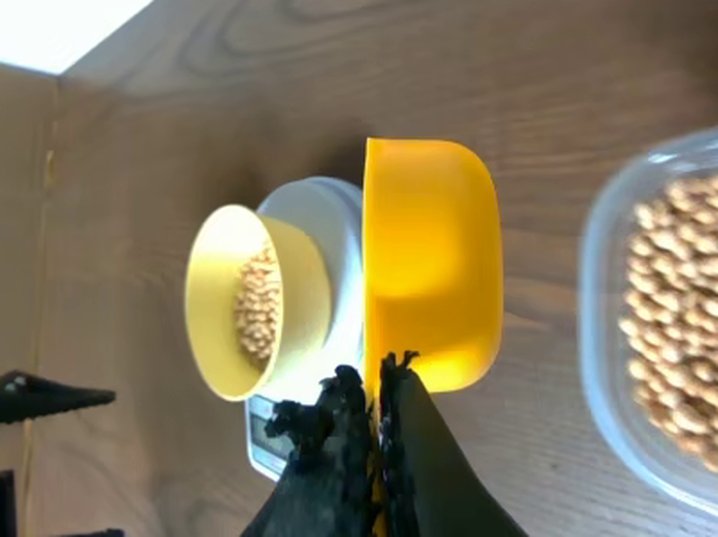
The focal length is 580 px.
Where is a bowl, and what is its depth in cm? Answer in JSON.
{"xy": [237, 233], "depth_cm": 38.5}
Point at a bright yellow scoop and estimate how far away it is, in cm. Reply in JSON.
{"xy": [430, 222], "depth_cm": 11.9}
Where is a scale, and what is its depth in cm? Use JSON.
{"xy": [316, 203], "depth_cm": 37.4}
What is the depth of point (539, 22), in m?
0.307
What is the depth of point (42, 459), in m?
0.927
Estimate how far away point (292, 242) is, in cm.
34.4
